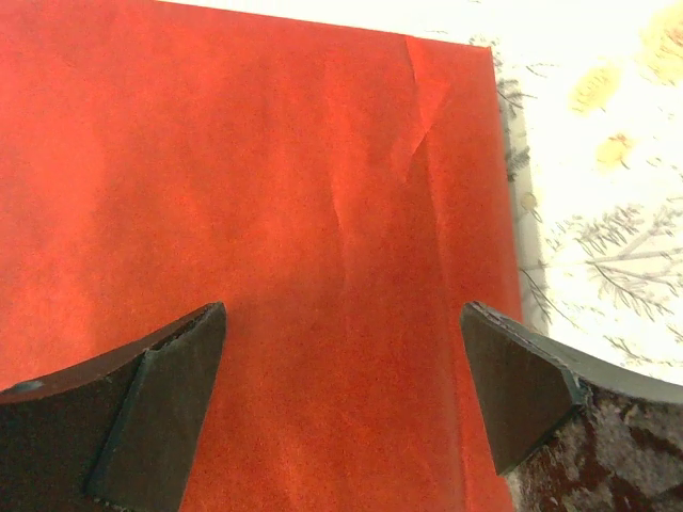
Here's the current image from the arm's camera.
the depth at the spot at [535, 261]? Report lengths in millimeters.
Approximately 230 mm.

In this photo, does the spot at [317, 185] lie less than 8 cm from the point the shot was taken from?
Nope.

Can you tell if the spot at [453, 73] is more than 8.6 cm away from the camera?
Yep.

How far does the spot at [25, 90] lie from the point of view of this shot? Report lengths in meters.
Somewhere near 0.152 m.

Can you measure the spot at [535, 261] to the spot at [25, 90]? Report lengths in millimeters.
That's roughly 244 mm.

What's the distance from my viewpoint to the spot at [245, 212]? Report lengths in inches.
Approximately 6.5 in.

